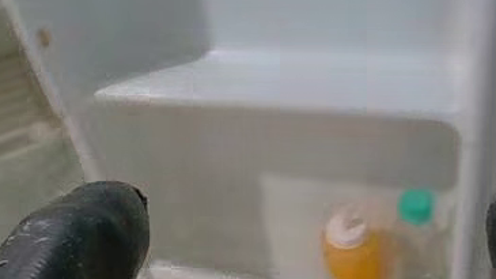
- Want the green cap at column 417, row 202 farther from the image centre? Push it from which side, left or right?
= left
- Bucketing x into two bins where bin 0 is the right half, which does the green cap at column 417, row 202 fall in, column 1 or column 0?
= column 0
